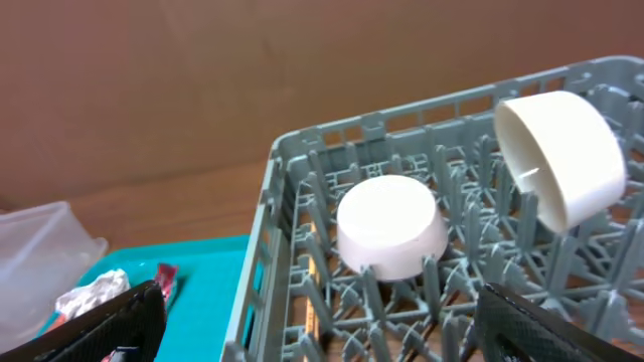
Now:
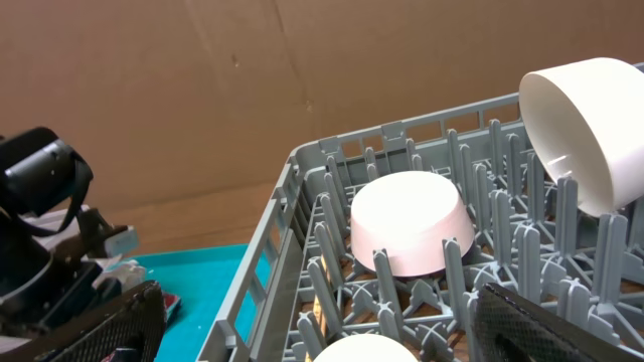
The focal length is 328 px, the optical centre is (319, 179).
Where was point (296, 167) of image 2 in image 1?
[279, 160]
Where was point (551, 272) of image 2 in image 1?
[512, 272]
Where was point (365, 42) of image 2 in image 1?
[344, 24]
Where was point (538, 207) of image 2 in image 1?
[504, 203]
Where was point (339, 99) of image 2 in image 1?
[317, 81]
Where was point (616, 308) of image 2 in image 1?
[560, 302]
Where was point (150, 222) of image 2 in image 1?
[131, 208]
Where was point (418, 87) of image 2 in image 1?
[396, 70]
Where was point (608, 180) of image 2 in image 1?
[564, 209]
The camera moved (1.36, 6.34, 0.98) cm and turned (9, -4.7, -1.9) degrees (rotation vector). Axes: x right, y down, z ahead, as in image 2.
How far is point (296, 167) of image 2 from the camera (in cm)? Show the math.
Same point in image 1: (279, 160)
Lens distortion: small
Corrected for the turn = (279, 160) rotated by (-9, 4.7, 1.9) degrees = (306, 211)
Parallax in y = 211 - 167 = 44 px
Pixels from centre = 211 - 179 = 32 px
Depth = (focal length · move down - pixels from centre · move ahead) / parallax = (328 · 6.34 - 32 · 0.98) / 44 = (2079.52 - 31.36) / 44 = 2048.16 / 44 = 46.5 cm
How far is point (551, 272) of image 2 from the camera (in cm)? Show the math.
Same point in image 1: (512, 272)
Lens distortion: small
Corrected for the turn = (512, 272) rotated by (-9, 4.7, 1.9) degrees = (560, 346)
Parallax in y = 346 - 272 = 74 px
Pixels from centre = 346 - 179 = 167 px
Depth = (focal length · move down - pixels from centre · move ahead) / parallax = (328 · 6.34 - 167 · 0.98) / 74 = (2079.52 - 163.66) / 74 = 1915.86 / 74 = 25.9 cm
